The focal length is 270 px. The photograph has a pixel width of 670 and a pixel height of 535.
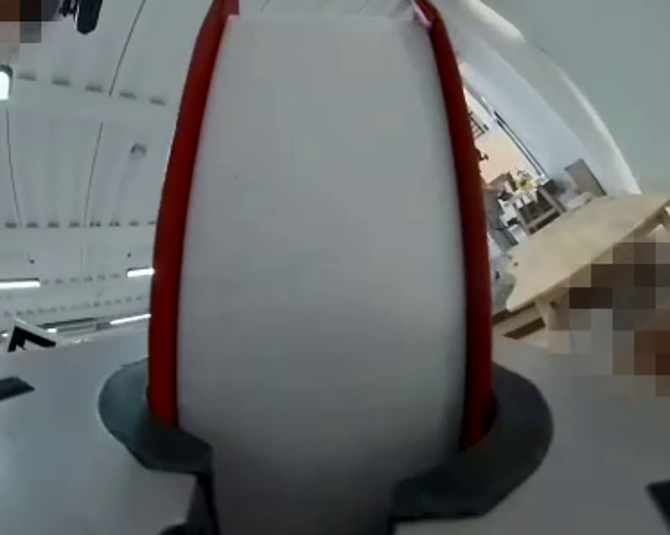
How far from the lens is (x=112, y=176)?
2024 millimetres

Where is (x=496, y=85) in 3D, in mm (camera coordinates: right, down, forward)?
(1629, -1641, 2042)

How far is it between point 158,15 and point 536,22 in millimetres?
2198

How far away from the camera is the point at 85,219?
2360 millimetres

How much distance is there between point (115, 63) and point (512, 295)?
8.217 feet

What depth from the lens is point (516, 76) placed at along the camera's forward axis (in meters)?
1.39

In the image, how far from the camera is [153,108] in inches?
61.11

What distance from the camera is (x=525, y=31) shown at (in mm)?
1080

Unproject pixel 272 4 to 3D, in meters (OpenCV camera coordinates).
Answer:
(-0.405, -1.677, 1.205)

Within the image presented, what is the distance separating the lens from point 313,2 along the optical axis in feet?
4.30

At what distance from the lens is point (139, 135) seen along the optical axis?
5.759 feet

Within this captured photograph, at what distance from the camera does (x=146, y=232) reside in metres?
3.22

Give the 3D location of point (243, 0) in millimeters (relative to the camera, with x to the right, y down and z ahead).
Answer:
(-569, -1600, 1096)

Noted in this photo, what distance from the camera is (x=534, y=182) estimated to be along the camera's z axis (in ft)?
8.65

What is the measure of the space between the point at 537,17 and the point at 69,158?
3447 mm
